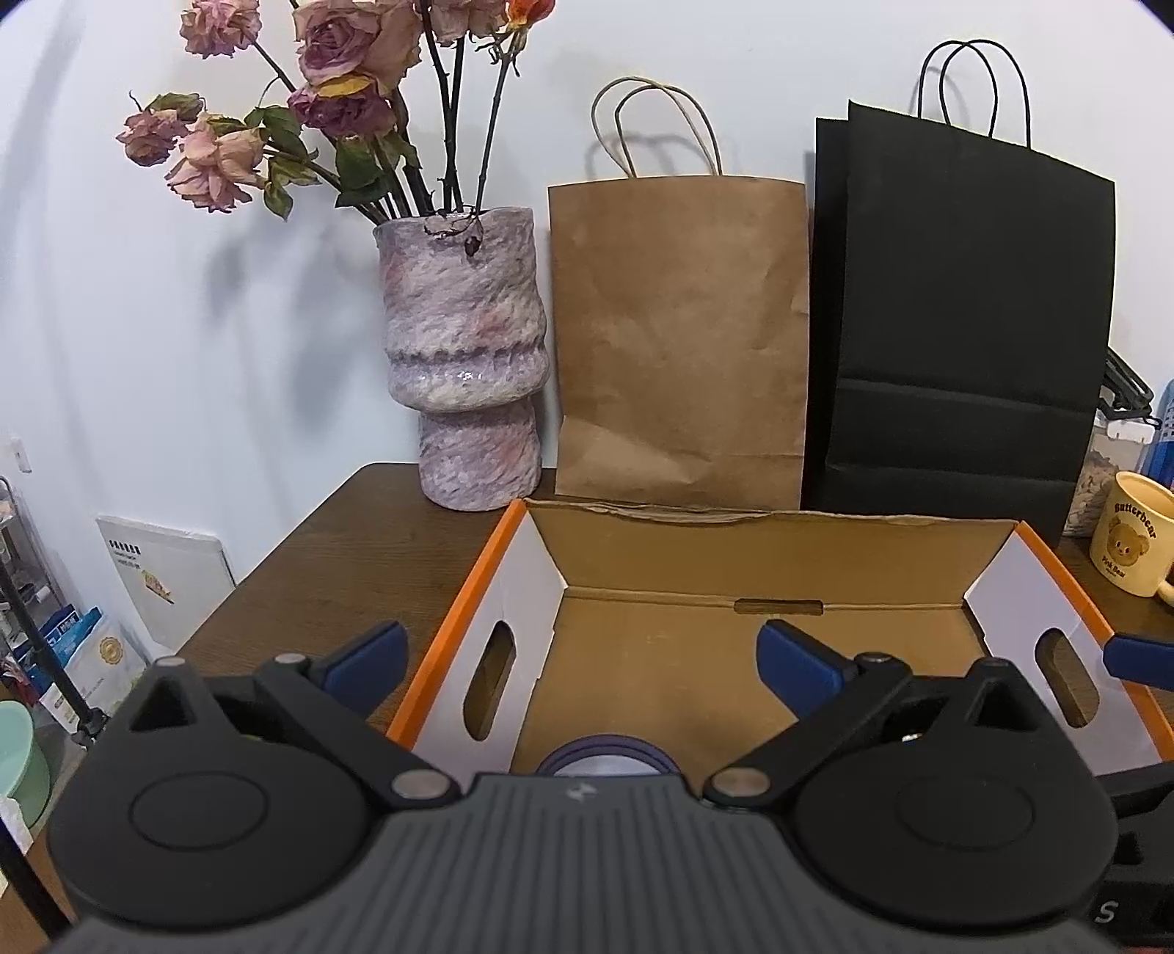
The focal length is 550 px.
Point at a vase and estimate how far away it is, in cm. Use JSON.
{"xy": [467, 319], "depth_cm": 37.1}
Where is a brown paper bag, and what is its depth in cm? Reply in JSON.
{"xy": [679, 276], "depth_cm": 39.0}
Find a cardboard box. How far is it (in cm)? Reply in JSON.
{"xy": [633, 614], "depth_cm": 33.3}
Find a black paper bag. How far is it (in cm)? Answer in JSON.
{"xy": [963, 253], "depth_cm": 29.2}
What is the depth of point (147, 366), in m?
0.597
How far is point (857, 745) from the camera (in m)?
0.071
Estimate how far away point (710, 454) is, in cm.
42.7
